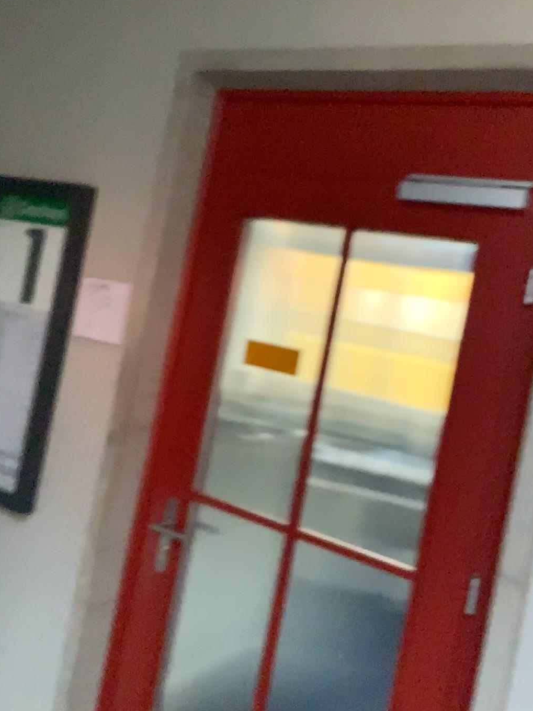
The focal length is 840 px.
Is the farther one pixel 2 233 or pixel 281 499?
pixel 2 233

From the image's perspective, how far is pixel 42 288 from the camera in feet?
9.73

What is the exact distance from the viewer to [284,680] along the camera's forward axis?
7.83 feet

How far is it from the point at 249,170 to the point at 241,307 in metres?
0.45

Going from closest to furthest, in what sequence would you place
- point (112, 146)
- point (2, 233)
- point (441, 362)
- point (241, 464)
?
point (441, 362) → point (241, 464) → point (112, 146) → point (2, 233)

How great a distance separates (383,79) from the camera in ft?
7.56

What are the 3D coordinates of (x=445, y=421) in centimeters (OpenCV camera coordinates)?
(46, 17, 216)

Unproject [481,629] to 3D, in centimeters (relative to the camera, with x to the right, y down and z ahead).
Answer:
(52, 66, 209)

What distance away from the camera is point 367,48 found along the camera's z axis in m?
2.29

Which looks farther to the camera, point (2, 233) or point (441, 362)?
point (2, 233)

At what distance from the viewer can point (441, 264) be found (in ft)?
7.22

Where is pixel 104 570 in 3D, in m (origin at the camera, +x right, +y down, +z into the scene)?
(-0.51, 0.68, 2.70)

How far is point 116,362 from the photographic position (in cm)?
273

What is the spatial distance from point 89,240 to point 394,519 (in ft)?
4.58

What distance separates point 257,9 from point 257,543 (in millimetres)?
1606

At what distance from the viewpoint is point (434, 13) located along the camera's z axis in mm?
2204

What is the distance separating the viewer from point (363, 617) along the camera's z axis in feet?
7.46

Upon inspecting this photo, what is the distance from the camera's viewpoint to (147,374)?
105 inches

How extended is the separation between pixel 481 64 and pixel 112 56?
1.35 meters

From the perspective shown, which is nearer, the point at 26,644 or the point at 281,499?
the point at 281,499

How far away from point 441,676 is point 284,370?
97 cm

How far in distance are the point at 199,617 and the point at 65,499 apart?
60 centimetres

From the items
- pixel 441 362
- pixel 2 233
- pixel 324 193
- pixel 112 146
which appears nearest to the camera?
pixel 441 362
